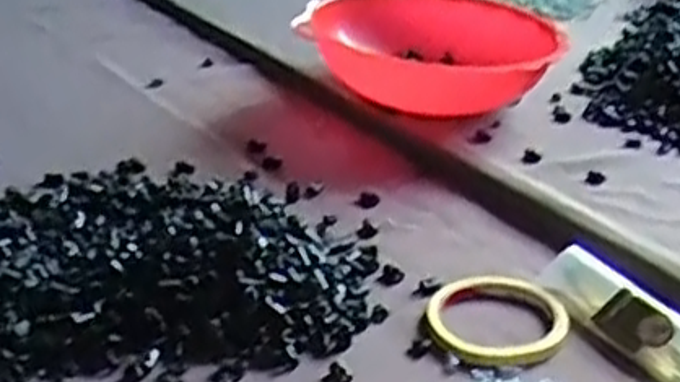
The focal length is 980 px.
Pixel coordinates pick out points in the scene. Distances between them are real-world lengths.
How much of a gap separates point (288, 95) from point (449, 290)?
399mm

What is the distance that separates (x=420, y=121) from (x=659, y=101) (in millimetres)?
260

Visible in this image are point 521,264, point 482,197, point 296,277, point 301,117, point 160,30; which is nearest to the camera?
point 296,277

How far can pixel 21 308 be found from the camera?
1.931 ft

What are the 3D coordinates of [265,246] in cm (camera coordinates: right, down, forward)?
(-4.8, 3.6, 64.0)

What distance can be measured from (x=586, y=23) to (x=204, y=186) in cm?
75.2

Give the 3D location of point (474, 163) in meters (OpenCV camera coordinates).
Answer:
(0.116, -0.024, 0.844)

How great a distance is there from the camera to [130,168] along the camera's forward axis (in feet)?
2.681

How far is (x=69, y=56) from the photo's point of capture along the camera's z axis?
1.101m

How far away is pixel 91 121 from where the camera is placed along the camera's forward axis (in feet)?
3.061

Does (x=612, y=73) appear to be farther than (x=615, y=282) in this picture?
Yes

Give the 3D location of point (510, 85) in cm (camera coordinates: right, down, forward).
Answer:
(15.2, -9.5, 87.0)

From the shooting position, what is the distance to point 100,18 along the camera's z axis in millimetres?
1212

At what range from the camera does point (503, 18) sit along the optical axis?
1020 millimetres

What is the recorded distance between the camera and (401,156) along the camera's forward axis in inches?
35.88

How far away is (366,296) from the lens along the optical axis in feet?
2.178

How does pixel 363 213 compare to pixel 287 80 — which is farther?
pixel 287 80

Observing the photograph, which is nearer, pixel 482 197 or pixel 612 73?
pixel 482 197

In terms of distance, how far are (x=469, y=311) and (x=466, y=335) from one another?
0.078 ft

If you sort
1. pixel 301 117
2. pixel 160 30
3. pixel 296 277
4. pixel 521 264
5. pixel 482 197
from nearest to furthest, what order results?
pixel 296 277
pixel 521 264
pixel 482 197
pixel 301 117
pixel 160 30

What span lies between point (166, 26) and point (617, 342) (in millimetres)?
739

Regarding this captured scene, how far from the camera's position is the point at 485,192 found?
835 mm

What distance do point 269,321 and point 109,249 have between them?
0.123 meters
